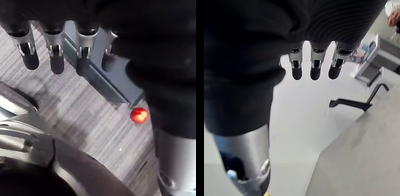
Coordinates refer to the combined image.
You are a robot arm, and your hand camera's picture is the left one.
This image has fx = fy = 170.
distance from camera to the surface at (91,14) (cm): 7.4
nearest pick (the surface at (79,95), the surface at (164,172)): surface at (164,172)
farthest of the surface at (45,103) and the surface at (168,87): surface at (45,103)
